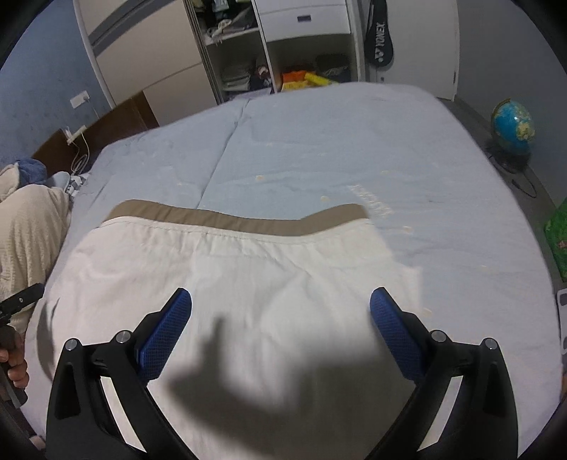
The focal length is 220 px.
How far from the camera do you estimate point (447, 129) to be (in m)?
0.347

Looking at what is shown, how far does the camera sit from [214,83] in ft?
3.538

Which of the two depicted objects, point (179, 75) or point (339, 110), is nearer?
point (339, 110)

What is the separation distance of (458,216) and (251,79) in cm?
159.0

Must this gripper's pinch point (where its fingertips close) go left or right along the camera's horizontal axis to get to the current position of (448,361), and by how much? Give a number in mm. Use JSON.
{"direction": "right", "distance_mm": 55}

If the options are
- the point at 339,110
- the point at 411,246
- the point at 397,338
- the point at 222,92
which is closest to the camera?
the point at 397,338

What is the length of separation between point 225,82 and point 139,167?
1.167 metres

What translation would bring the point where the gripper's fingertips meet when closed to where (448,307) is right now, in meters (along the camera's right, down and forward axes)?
(0.165, 0.039, 0.035)

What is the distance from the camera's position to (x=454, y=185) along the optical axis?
0.257 meters

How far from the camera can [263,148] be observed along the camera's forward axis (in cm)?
41.6

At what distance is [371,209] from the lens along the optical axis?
10.35 inches

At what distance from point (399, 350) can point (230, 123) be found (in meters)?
0.633

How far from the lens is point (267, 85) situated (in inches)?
50.39

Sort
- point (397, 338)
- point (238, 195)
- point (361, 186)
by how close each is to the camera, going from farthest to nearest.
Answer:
point (238, 195) > point (361, 186) > point (397, 338)

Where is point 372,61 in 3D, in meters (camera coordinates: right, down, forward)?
(0.694, -1.346, 1.208)

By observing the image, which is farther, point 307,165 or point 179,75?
point 179,75

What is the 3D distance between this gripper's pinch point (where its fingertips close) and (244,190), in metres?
0.247

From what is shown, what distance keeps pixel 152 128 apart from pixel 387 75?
171.4 centimetres

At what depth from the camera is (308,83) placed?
114.9cm

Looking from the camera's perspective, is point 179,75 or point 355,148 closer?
point 355,148

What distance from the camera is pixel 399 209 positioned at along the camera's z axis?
0.830 feet

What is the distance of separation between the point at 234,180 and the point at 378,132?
297 millimetres

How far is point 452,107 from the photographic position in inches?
46.42

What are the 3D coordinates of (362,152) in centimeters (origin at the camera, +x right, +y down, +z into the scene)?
(13.6, -13.9, 34.2)

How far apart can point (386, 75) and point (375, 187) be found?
1708 millimetres

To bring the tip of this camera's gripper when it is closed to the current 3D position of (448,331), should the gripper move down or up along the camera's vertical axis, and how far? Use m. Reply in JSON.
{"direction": "down", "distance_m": 0.059}

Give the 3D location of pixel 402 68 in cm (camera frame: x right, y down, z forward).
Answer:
(95.9, -132.4, 118.4)
